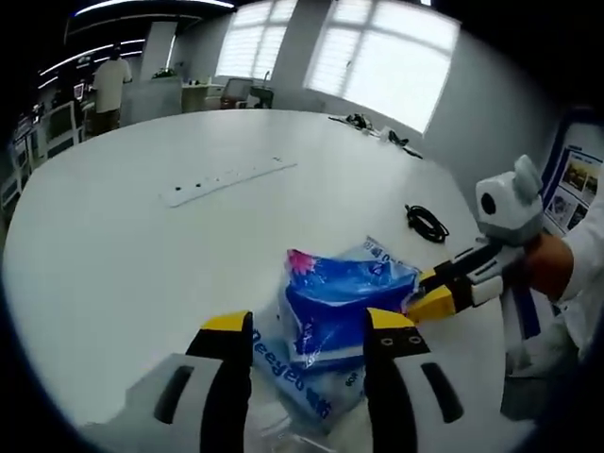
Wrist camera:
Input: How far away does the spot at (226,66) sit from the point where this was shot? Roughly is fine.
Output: 2.8 metres
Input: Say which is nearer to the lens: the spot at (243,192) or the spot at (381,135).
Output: the spot at (243,192)
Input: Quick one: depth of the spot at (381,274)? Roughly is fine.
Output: 0.2 metres
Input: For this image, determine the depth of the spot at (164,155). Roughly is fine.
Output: 0.3 metres
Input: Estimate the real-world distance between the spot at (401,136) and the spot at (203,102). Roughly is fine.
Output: 2.8 metres
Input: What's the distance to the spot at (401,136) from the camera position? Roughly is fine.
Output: 2.0 metres
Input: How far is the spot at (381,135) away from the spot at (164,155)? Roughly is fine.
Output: 1.3 metres
